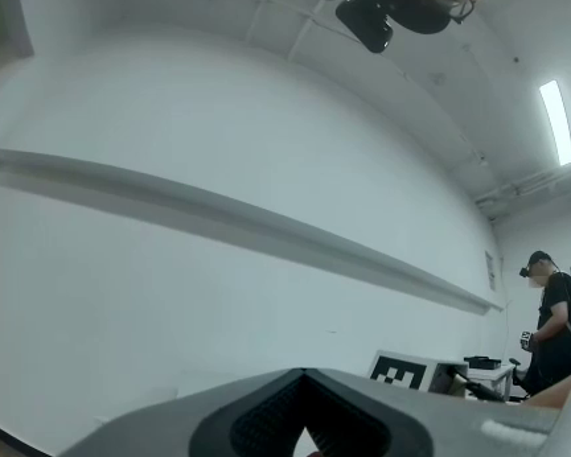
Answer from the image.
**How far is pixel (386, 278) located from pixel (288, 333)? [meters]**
0.781 m

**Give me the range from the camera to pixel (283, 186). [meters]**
0.973 m

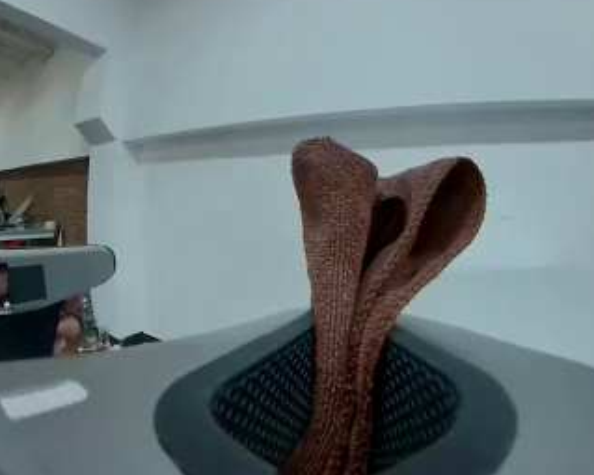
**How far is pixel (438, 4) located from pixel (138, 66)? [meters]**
1.910 m

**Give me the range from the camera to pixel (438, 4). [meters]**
0.863 m

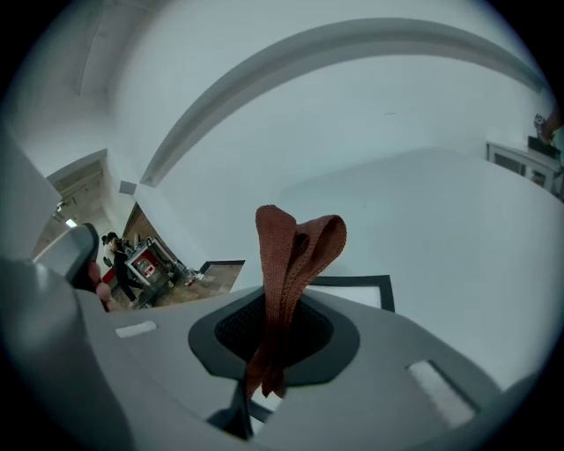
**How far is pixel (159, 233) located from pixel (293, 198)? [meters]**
1.942 m

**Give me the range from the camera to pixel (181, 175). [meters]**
1.034 m

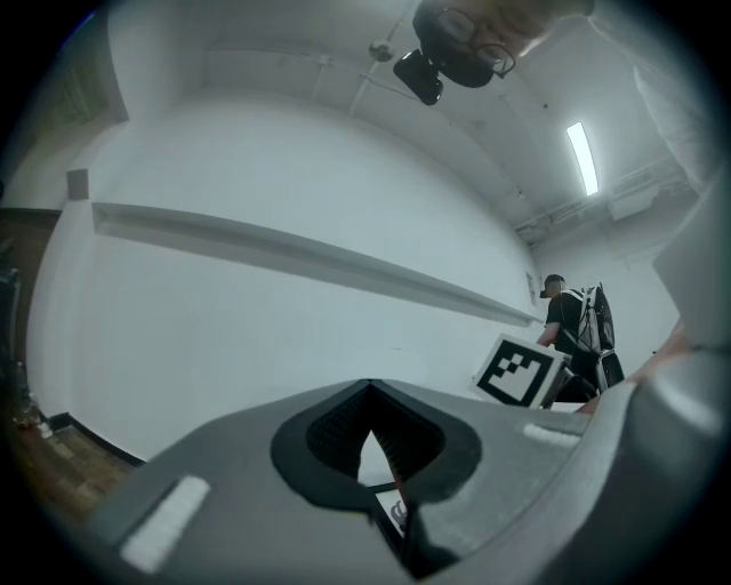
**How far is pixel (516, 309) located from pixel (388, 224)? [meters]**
1.966 m

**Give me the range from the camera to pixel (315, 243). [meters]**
0.848 m

